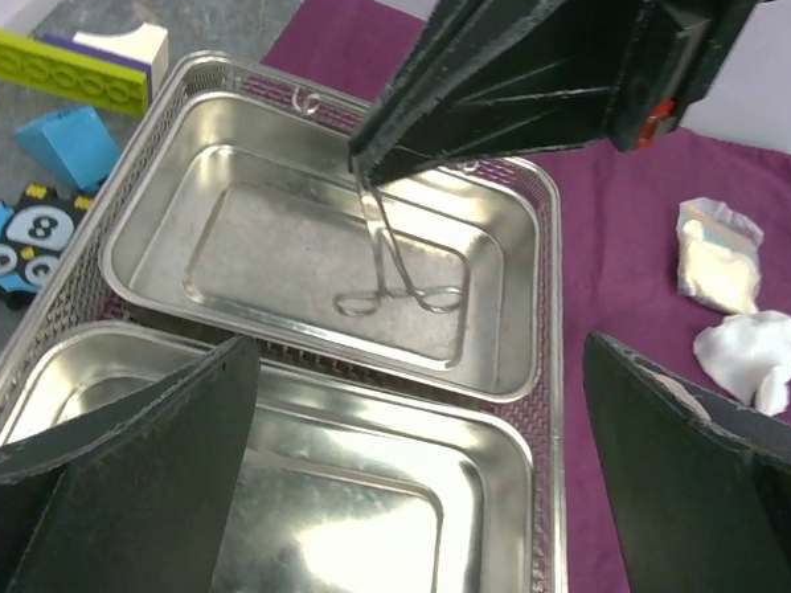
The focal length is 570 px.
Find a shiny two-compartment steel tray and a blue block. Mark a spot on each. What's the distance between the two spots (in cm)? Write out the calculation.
Shiny two-compartment steel tray: at (382, 494), depth: about 30.5 cm
Blue block: at (68, 142), depth: about 32.4 cm
Difference across the image: about 26.5 cm
Depth difference = 32.4 - 30.5 = 1.9 cm
Straight-line distance = sqrt(difference across the image^2 + depth difference^2) = sqrt(26.5^2 + 1.9^2) = 26.6 cm
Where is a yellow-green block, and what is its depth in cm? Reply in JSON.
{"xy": [25, 62], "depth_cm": 35.3}
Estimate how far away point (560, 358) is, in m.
0.32
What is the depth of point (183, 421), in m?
0.10
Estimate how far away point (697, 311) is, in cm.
46.9
